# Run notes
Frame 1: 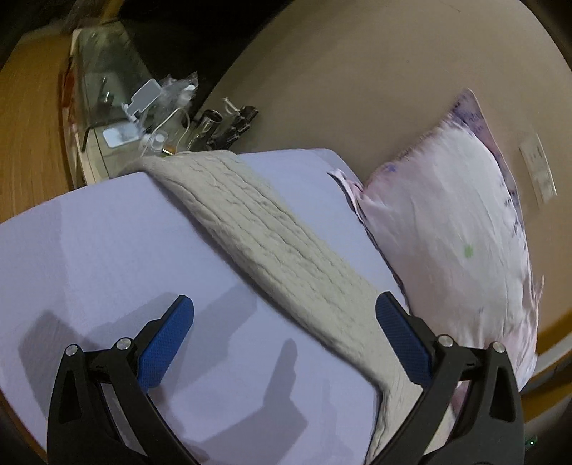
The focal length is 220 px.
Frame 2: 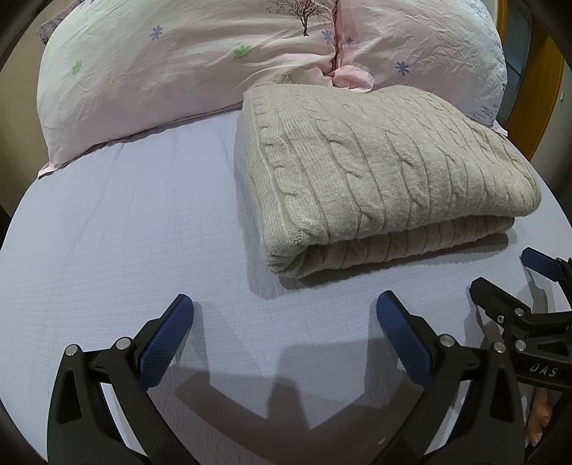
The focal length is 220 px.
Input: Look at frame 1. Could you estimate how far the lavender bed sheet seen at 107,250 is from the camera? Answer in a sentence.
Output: It's about 10.4 cm away.
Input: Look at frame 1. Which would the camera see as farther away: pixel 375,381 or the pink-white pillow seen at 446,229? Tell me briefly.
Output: the pink-white pillow seen at 446,229
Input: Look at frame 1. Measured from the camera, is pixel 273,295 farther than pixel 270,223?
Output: No
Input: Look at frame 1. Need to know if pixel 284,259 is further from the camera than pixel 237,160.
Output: No
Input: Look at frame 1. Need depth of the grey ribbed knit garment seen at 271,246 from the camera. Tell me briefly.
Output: Around 17.3 cm.
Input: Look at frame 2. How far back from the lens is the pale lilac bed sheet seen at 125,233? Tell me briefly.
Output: Depth: 15.8 cm.
